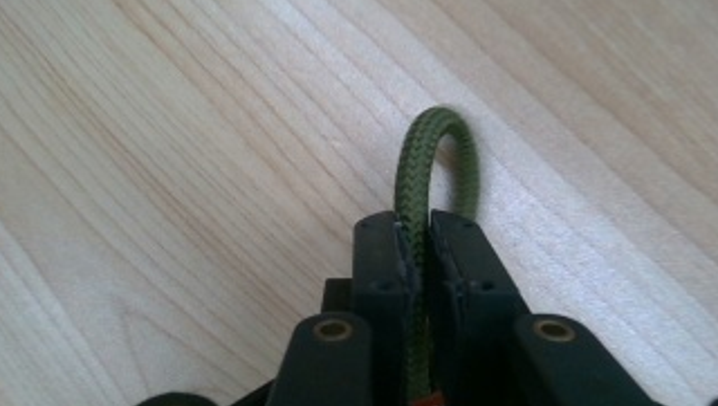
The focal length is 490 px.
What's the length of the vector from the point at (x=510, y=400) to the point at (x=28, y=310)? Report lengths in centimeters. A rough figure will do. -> 13 cm.
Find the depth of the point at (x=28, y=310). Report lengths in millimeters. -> 136 mm.
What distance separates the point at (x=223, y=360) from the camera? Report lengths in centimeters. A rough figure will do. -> 13 cm.
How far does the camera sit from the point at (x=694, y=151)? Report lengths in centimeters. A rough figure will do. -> 13 cm.
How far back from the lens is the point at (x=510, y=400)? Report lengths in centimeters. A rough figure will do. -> 7 cm.
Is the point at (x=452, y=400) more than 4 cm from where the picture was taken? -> Yes.
